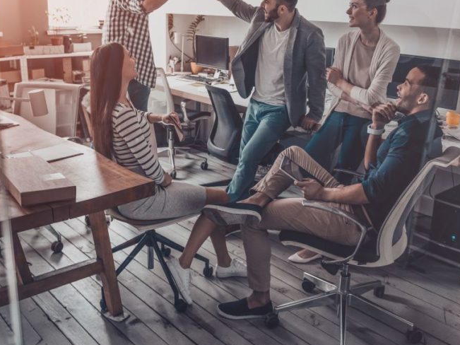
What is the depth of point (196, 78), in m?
3.03
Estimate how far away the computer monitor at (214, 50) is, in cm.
274.4
